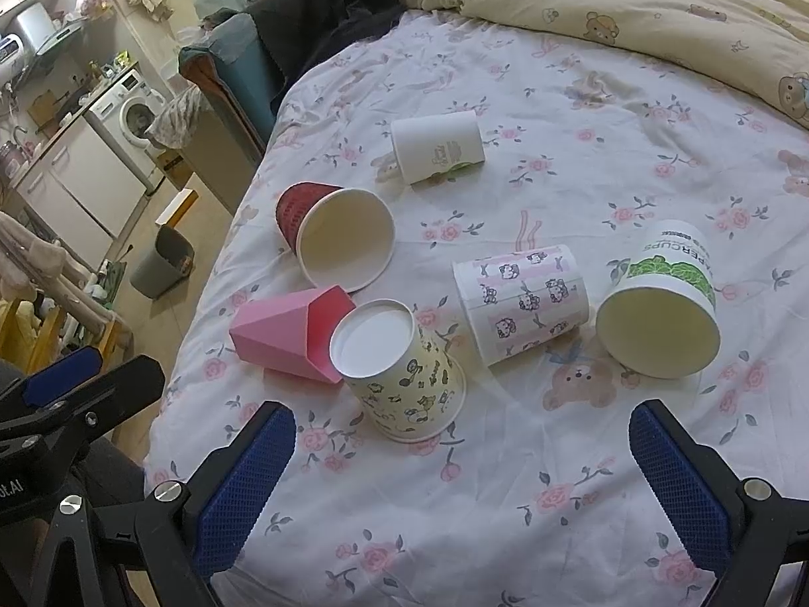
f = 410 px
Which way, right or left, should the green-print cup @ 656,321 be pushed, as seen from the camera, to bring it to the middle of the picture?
Left
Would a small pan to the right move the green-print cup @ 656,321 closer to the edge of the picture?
No
